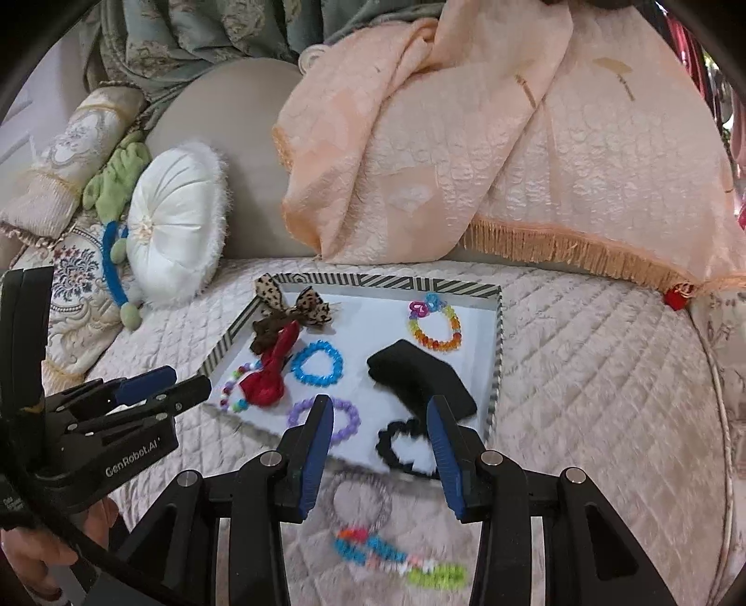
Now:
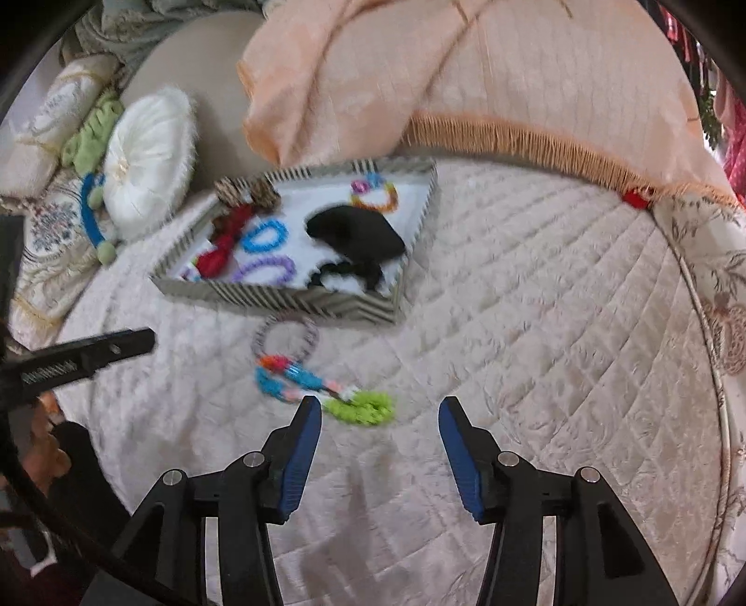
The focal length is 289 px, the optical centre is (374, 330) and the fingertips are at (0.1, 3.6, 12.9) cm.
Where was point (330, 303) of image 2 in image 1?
[407, 481]
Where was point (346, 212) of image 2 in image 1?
[412, 358]
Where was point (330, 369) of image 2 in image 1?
[408, 540]
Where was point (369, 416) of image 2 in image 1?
[446, 584]
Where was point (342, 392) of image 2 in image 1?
[423, 565]
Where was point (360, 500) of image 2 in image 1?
out of view
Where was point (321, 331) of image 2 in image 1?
[393, 497]
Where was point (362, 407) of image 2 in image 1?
[440, 577]
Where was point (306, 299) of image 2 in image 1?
[382, 474]
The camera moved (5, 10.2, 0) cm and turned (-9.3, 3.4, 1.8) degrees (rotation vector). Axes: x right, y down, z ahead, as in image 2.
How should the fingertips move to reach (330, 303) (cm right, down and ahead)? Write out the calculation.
In image 1: (407, 481)
Lens distortion: too large to triangulate
Depth ≈ 21.3 cm
Right of the camera = (x - centre x) * depth / focal length = (330 - 374) * 21.3 / 289 = -3.2 cm
Down from the camera = (y - centre y) * depth / focal length = (303 - 330) * 21.3 / 289 = -2.0 cm
Offset = (right, down, depth) - fingertips = (-3.2, -2.0, 21.3) - (0.1, 3.6, 12.9) = (-3.3, -5.6, 8.4) cm
Between the fingers? no
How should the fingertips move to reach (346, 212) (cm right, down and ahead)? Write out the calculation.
In image 1: (412, 358)
Lens distortion: too large to triangulate
Depth ≈ 25.4 cm
Right of the camera ≈ -2.6 cm
Down from the camera ≈ -11.1 cm
Offset = (right, down, depth) - fingertips = (-2.6, -11.1, 25.4) - (0.1, 3.6, 12.9) = (-2.7, -14.7, 12.5) cm
Between the fingers? no
